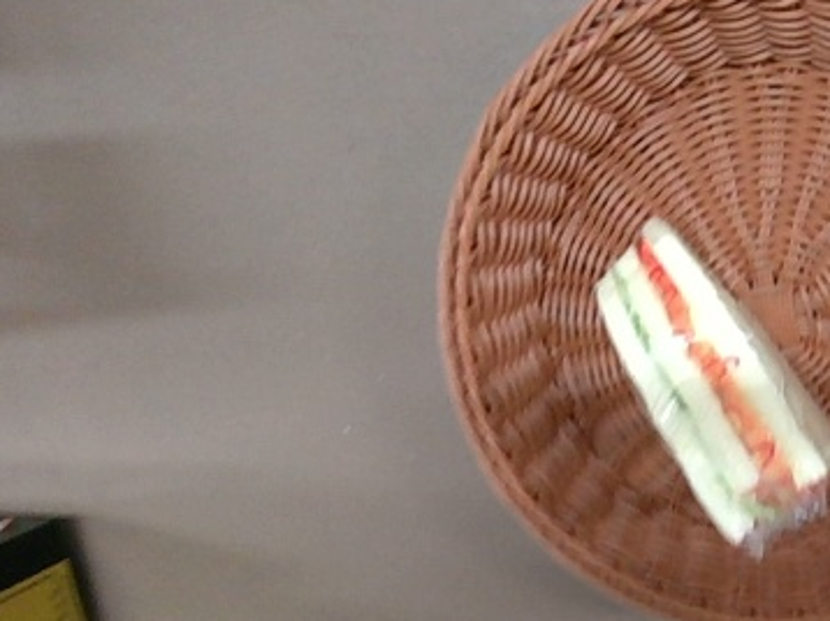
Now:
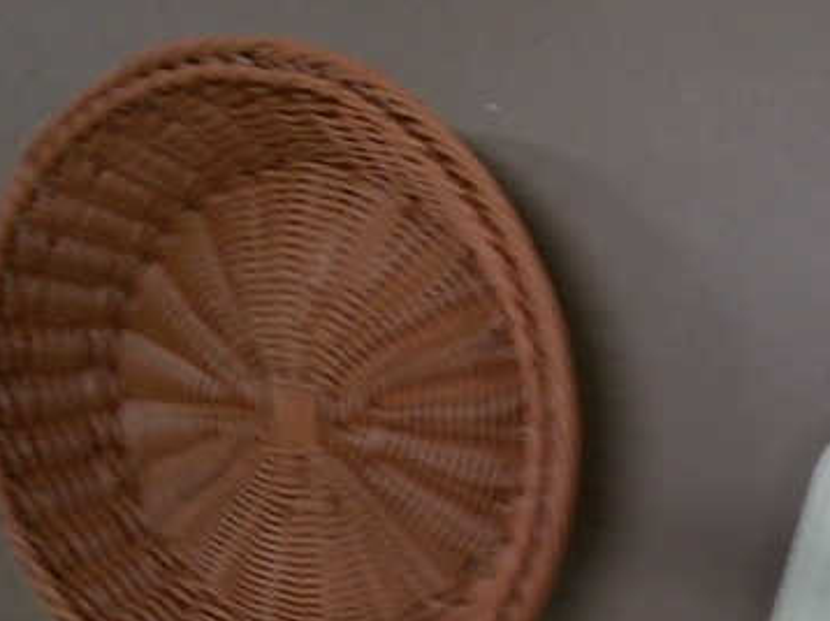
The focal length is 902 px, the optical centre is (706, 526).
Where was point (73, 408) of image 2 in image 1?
[531, 387]
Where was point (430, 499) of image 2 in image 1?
out of view
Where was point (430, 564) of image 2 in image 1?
out of view
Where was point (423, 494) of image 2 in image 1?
out of view
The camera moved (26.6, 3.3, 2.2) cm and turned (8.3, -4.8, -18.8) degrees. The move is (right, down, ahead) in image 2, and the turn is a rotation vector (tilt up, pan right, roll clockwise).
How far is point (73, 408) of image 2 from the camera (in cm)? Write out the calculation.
Match in image 1: (531, 387)
Lens distortion: small
Corrected for the turn = (531, 387) rotated by (-8.3, 4.8, 18.8) degrees = (641, 482)
Disparity in x = 641 - 73 = 568 px
Pixels from centre = 641 - 706 = -65 px
Depth = (focal length * move right - pixels from centre * move ahead) / disparity = (902 * 26.6 - (-65) * 2.2) / 568 = (23993.2 - (-143)) / 568 = 24136.2 / 568 = 42.5 cm
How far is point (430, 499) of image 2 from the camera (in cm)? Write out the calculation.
Match in image 1: out of view, so can't triangulate
Depth by eye ≈ 39.4 cm
